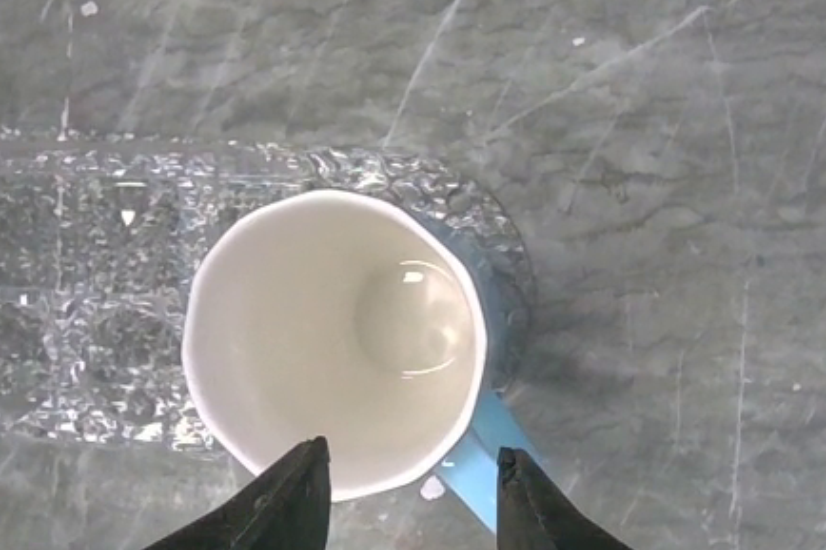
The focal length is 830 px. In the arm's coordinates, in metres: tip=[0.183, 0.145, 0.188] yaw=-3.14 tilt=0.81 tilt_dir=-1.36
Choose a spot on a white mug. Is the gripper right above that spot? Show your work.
White mug: at (286, 368)
Where the gripper would land: (470, 407)
Gap right in the image ≈ -0.062 m
Gap up in the image ≈ 0.006 m
Image right, in the arm's axes = (cos(yaw), sin(yaw)) = (cos(-3.14), sin(-3.14)) = (-1.000, -0.002)
Image up, in the arm's axes = (-sin(yaw), cos(yaw)) = (0.002, -1.000)
Move = gap right × image right + gap up × image up = -0.062 × (-1.000, -0.002) + 0.006 × (0.002, -1.000) = (0.062, -0.006) m
Target = tip + move = (0.183, 0.145) + (0.062, -0.006) = (0.245, 0.139) m
Length of the move = √(0.062² + (-0.006)²) = 0.062 m
Lined up (within 0.02 m)? 0.062 ≥ 0.02, so no
